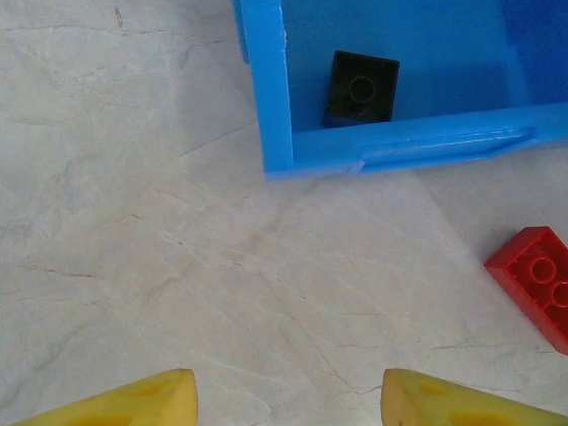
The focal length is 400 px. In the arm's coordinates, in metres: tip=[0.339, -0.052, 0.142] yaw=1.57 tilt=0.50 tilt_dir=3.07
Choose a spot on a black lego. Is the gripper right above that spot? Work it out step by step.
Black lego: pixel (362, 88)
Where the gripper would land: (278, 316)
Offset right in the picture ~ 0.041 m
Offset up in the picture ~ 0.113 m
Picture right, in the arm's axes = (cos(yaw), sin(yaw)) = (cos(1.57), sin(1.57)) = (0.001, 1.000)
Picture up, in the arm's axes = (-sin(yaw), cos(yaw)) = (-1.000, 0.001)
Move = offset right * picture right + offset up * picture up = 0.041 * (0.001, 1.000) + 0.113 * (-1.000, 0.001) = (-0.113, 0.041) m
New position = tip + move = (0.339, -0.052) + (-0.113, 0.041) = (0.226, -0.011) m
Distance to move = sqrt((-0.113)**2 + 0.041**2) = 0.120 m
Lined up (within 0.02 m)? 0.120 >= 0.02, so no
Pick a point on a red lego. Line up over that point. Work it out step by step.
Red lego: pixel (556, 293)
Where the gripper would land: (278, 316)
Offset right in the picture ~ 0.141 m
Offset up in the picture ~ 0.013 m
Picture right, in the arm's axes = (cos(yaw), sin(yaw)) = (cos(1.57), sin(1.57)) = (0.001, 1.000)
Picture up, in the arm's axes = (-sin(yaw), cos(yaw)) = (-1.000, 0.001)
Move = offset right * picture right + offset up * picture up = 0.141 * (0.001, 1.000) + 0.013 * (-1.000, 0.001) = (-0.013, 0.141) m
New position = tip + move = (0.339, -0.052) + (-0.013, 0.141) = (0.326, 0.089) m
Distance to move = sqrt((-0.013)**2 + 0.141**2) = 0.142 m
Lined up to begin with (within 0.02 m)? 0.142 >= 0.02, so no
